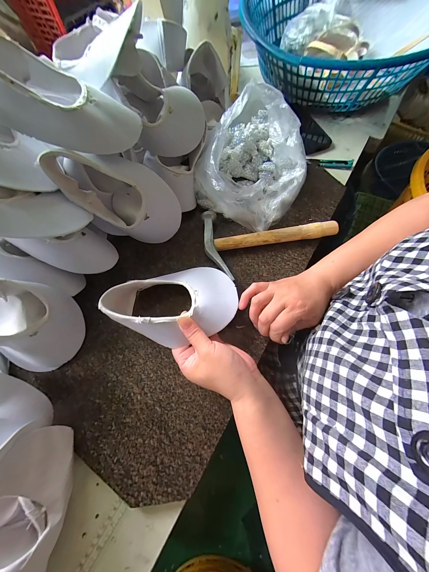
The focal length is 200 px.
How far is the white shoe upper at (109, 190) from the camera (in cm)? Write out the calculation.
Opposite edges: (60, 148), (162, 242)
Physical size ~ 22.1 cm
Size in the image = sqrt((162 - 60)**2 + (242 - 148)**2) = 139 px
Depth = focal length * physical size / size in the image = 200 * 22.1 / 139 = 31.8 cm
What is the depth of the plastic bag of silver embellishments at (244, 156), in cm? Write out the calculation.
Opposite edges: (278, 90), (217, 213)
Physical size ~ 25.4 cm
Size in the image = sqrt((278 - 217)**2 + (213 - 90)**2) = 137 px
Depth = focal length * physical size / size in the image = 200 * 25.4 / 137 = 37.1 cm
